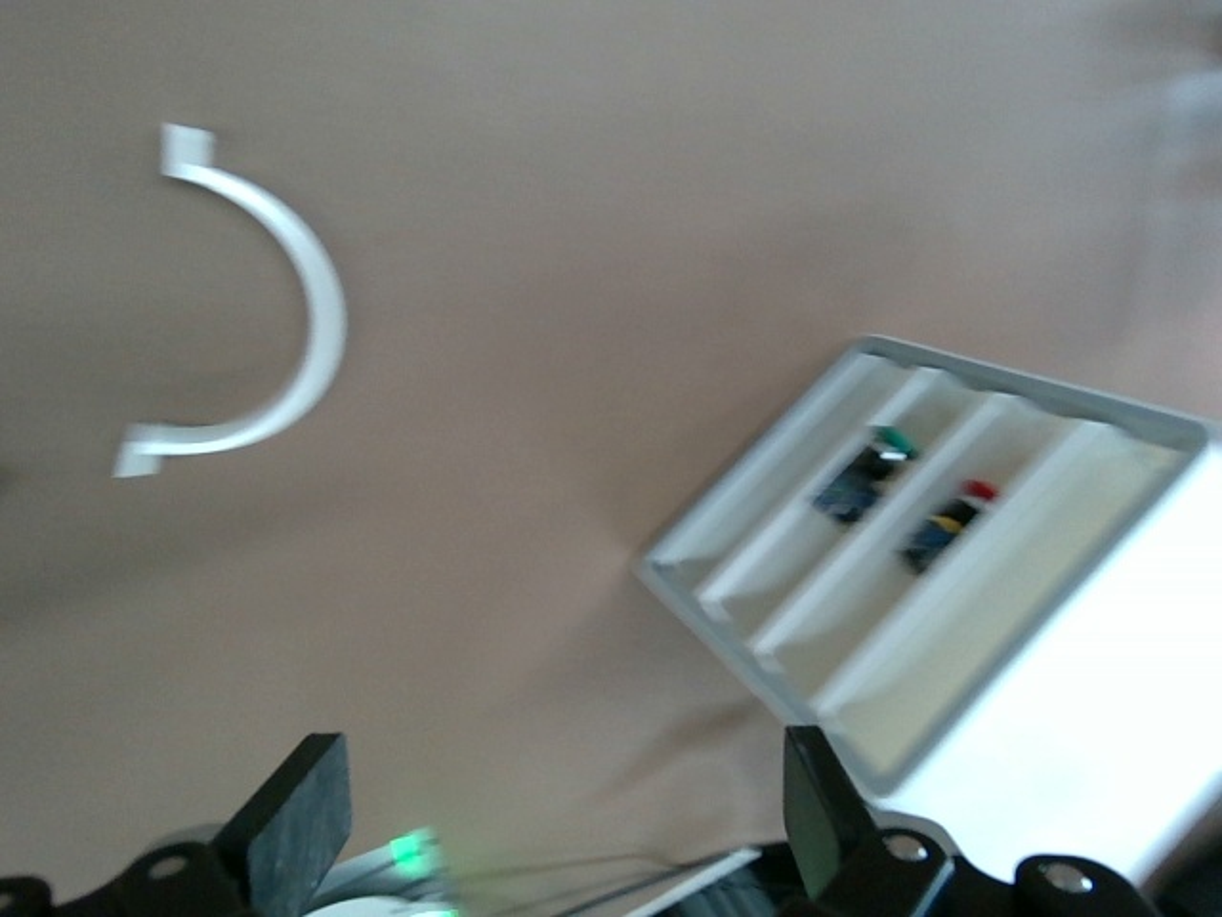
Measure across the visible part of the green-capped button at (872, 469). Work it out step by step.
True size ~ 7.6 cm
Edge pixels: (830, 516), (902, 437)
Apparent size = sqrt((902 - 830)**2 + (516 - 437)**2) = 107 px
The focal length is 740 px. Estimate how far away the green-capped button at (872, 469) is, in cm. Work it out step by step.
Distance = focal length * true size / apparent size = 740 * 7.6 / 107 = 52.6 cm
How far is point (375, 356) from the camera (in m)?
0.47
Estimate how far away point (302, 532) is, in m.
0.49
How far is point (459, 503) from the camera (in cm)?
53.5
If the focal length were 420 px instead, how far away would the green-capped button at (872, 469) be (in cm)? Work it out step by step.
Distance = focal length * true size / apparent size = 420 * 7.6 / 107 = 29.8 cm
